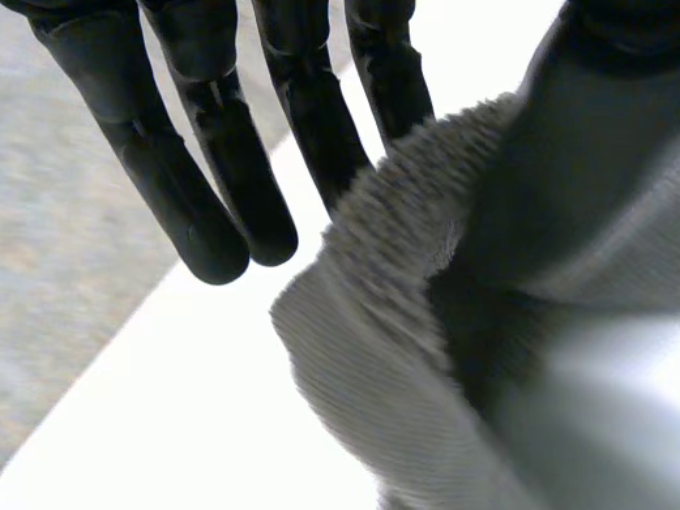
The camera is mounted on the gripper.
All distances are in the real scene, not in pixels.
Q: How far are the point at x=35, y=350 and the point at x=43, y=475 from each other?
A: Around 177 millimeters, point to point.
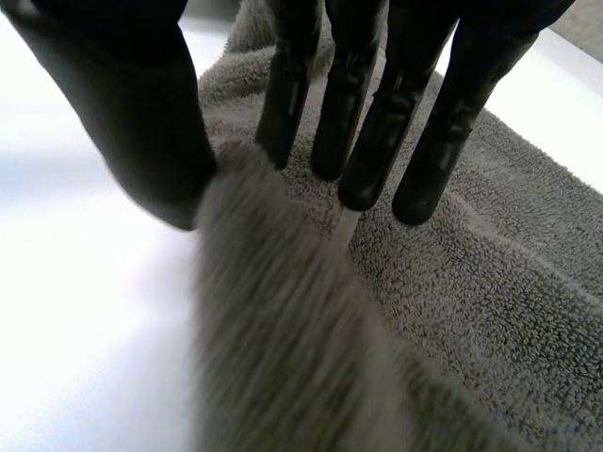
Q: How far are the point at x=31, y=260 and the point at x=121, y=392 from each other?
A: Around 71 millimeters, point to point.
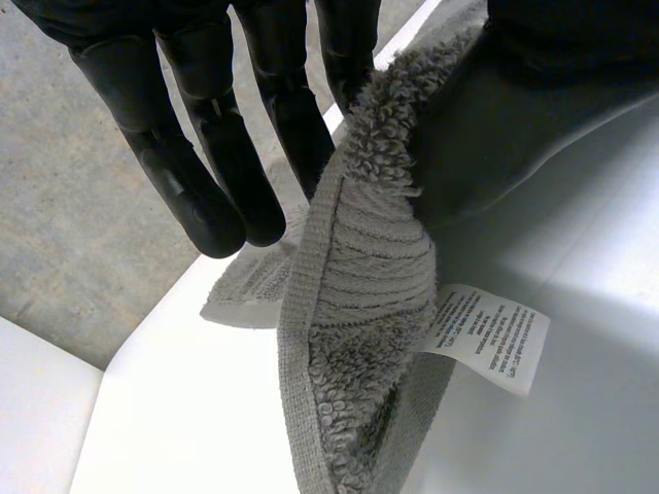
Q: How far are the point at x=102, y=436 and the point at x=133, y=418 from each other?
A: Around 68 millimeters, point to point.
